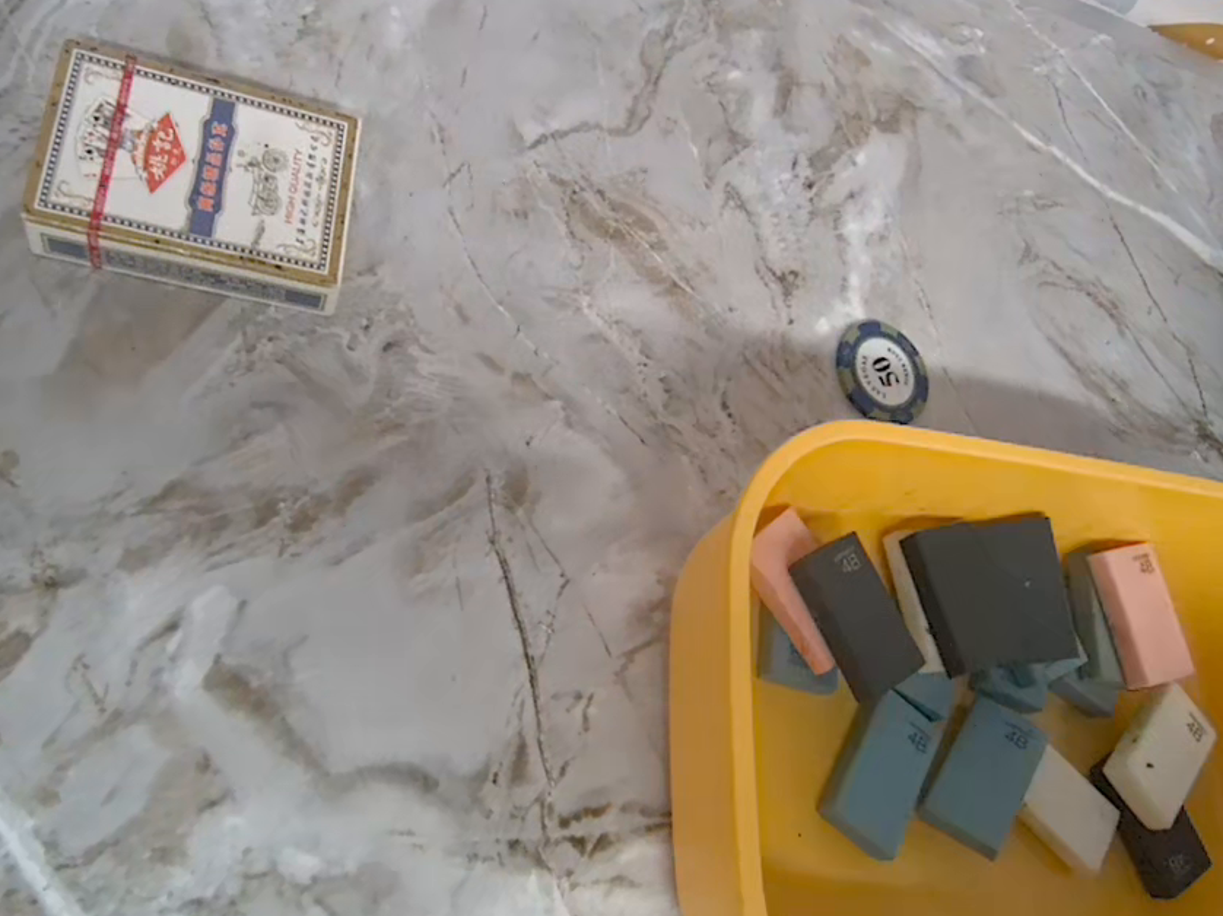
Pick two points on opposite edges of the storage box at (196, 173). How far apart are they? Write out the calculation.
True size ≈ 6.3 cm
Opposite edges: (173, 282), (218, 77)
Size in the image = √((218 - 173)² + (282 - 77)²) = 210 px
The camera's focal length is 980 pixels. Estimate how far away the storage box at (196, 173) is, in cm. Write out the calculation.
Depth = focal length × true size / size in the image = 980 × 6.3 / 210 = 29.4 cm
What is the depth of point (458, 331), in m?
0.324
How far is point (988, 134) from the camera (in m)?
0.441
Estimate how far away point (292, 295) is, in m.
0.303
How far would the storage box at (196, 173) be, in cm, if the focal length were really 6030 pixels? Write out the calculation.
Depth = focal length × true size / size in the image = 6030 × 6.3 / 210 = 180.9 cm
